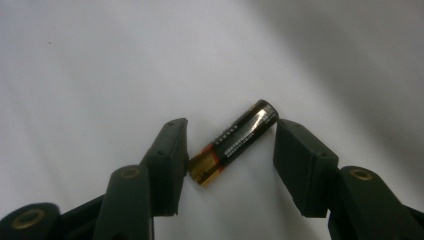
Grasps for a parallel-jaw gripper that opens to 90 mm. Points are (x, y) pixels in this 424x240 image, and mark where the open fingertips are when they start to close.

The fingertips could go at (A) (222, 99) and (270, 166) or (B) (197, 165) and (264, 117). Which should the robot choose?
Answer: A

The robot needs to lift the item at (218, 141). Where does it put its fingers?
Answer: [[209, 114], [258, 172]]

